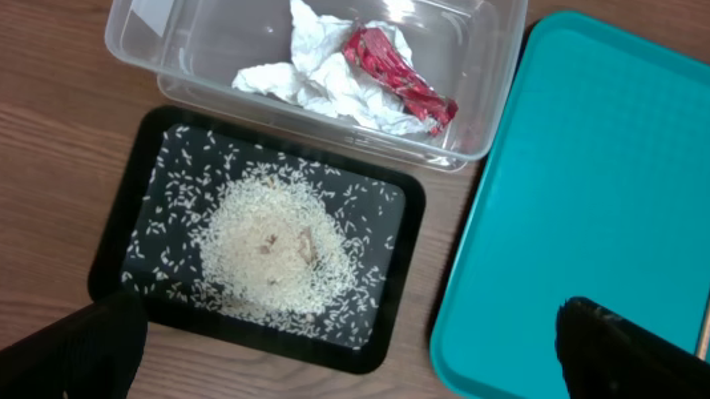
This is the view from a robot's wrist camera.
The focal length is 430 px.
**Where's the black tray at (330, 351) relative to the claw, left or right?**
Left, I think.

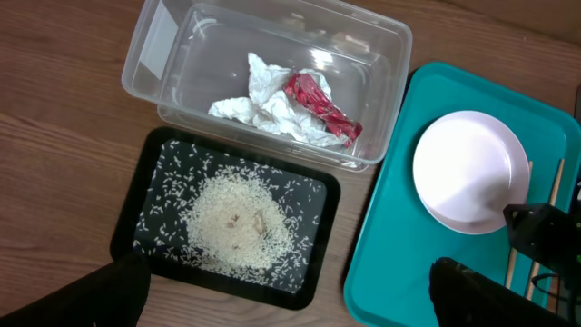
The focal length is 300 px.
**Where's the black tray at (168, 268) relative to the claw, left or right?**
Left, I think.

